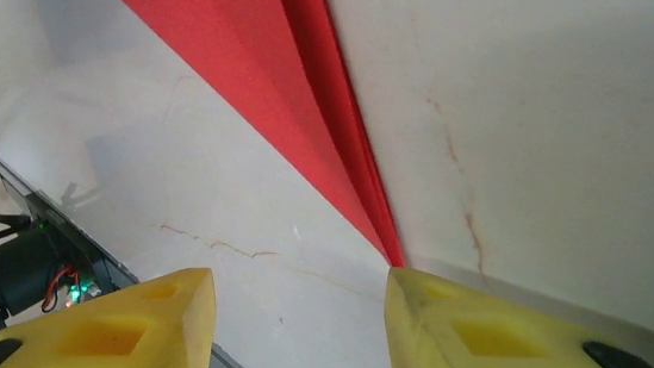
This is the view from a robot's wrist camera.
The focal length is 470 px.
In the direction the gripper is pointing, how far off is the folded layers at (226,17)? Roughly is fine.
5 centimetres

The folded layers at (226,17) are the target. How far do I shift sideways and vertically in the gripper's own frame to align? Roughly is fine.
2 centimetres left, 4 centimetres up

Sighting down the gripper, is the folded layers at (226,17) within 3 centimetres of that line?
No

